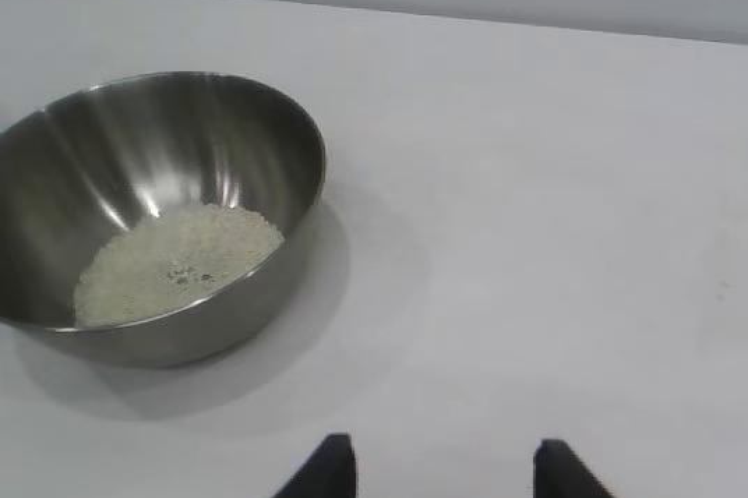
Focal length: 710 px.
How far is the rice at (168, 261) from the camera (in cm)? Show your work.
Actual span ≈ 12.5 cm
Endpoints: (75, 312), (259, 213)
Span in pixels = √((259 − 75)² + (312 − 213)²) = 209 px
Depth = focal length × actual span ÷ span in pixels = 710 × 12.5 ÷ 209 = 42.5 cm
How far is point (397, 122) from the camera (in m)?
0.56
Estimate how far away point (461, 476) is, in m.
0.36
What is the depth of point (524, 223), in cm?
47.9
